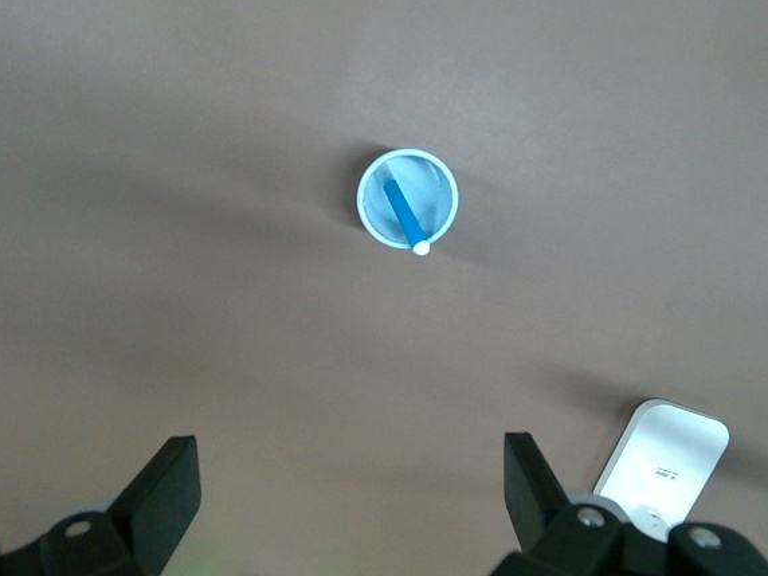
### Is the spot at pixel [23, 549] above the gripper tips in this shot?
No.

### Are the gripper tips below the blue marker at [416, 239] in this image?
Yes.

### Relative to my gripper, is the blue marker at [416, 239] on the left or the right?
Right, no doubt.

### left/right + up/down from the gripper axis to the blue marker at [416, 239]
Move the gripper 4.1 cm to the right and 4.0 cm up.

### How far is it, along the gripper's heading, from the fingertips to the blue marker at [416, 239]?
29.9 cm along the approach axis.

